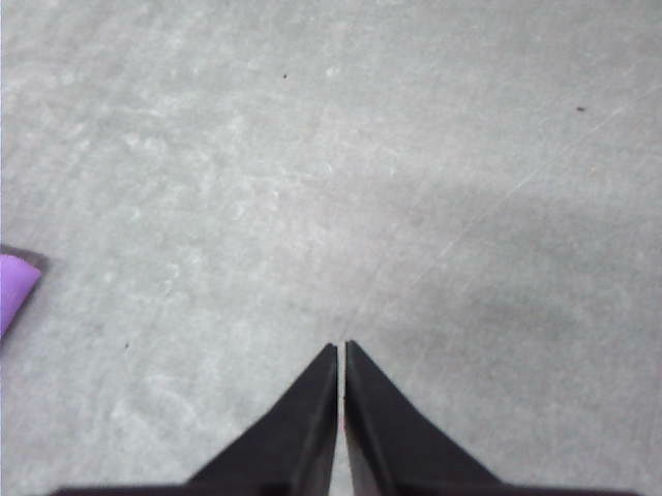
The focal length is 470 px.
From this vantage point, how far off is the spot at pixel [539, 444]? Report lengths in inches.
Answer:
9.8 inches
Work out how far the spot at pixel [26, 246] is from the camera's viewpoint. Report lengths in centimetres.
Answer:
36.5 centimetres
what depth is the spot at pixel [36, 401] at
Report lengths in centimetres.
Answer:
31.1 centimetres
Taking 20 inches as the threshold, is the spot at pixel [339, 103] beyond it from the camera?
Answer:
no
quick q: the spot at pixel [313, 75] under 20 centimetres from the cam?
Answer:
no
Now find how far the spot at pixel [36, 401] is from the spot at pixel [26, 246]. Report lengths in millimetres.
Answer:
124 millimetres
